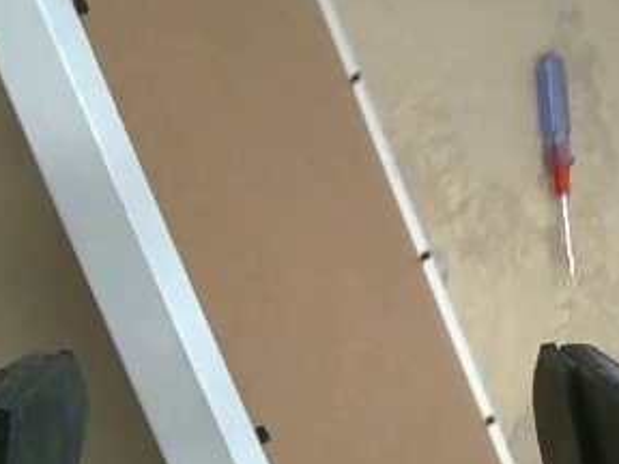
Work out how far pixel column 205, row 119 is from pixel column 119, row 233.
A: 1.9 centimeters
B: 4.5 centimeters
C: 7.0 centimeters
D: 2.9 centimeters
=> C
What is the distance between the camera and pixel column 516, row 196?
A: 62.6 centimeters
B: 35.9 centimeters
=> A
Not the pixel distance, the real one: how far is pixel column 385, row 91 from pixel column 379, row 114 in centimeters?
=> 1.5 centimeters.
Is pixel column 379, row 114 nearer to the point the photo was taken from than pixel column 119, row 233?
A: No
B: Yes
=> A
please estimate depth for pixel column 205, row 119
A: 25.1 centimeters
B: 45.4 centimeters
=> A
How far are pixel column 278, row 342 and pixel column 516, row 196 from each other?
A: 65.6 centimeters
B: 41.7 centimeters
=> B
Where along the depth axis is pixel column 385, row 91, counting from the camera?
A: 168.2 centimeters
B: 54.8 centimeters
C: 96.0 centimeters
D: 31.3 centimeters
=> B
